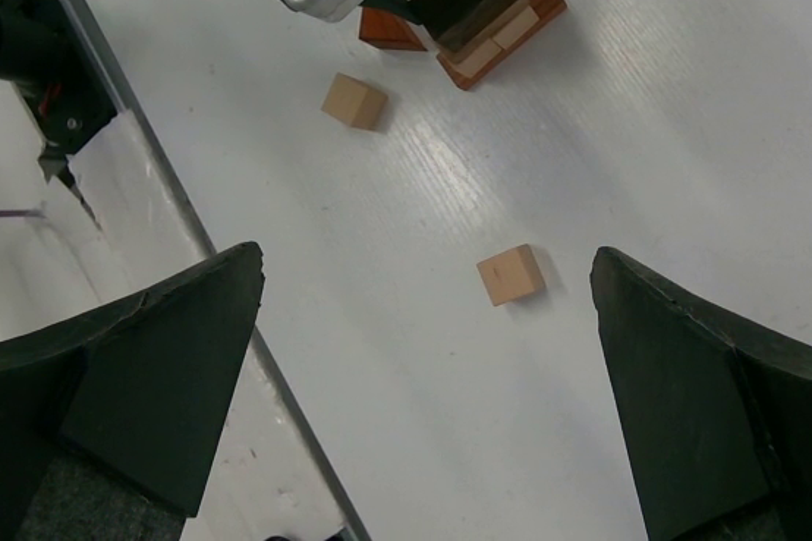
How far must the jaws travel forward to reach the level of the tan cube at (510, 276)?
108 mm

For alignment with the tan cube at (510, 276), is a rightward move of the end effector required?
yes

